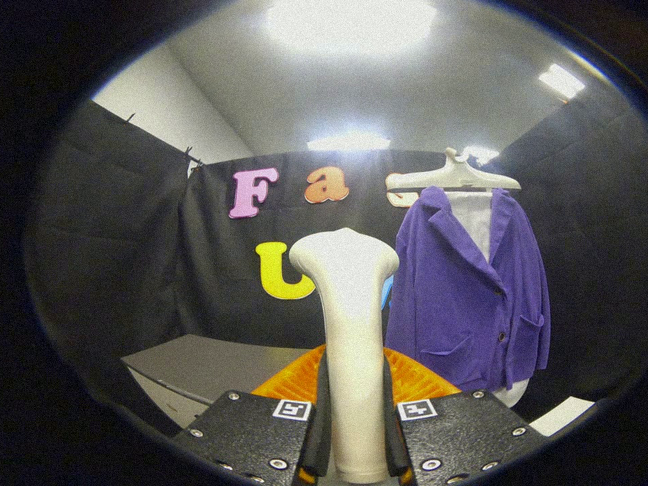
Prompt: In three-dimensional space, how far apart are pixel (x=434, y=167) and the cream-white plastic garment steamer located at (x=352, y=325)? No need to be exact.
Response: Between pixel (x=434, y=167) and the cream-white plastic garment steamer located at (x=352, y=325), the distance is 132 cm.

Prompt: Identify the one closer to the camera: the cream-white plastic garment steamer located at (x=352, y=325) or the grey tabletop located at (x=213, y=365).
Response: Between the cream-white plastic garment steamer located at (x=352, y=325) and the grey tabletop located at (x=213, y=365), the one that comes first in depth is the cream-white plastic garment steamer.

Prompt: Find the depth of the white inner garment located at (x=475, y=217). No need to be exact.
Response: In this image, the depth of the white inner garment located at (x=475, y=217) is roughly 42 cm.

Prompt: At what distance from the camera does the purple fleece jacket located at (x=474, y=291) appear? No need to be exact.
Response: The image puts the purple fleece jacket located at (x=474, y=291) at a depth of 36 cm.

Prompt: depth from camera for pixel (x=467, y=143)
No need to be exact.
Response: From the viewpoint of this photo, pixel (x=467, y=143) is 221 cm away.

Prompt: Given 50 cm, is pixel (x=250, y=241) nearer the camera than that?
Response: Nope

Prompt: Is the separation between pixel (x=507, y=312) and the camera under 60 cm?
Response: Yep

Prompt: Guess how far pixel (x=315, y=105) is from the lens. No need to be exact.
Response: Measured from the camera, pixel (x=315, y=105) is 182 cm away.

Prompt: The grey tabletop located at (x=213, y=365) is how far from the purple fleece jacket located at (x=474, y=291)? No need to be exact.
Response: distance from the purple fleece jacket located at (x=474, y=291) to the grey tabletop located at (x=213, y=365) is roughly 58 cm

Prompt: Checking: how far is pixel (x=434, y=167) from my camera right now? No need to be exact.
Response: From the look of it, pixel (x=434, y=167) is 112 cm from the camera.

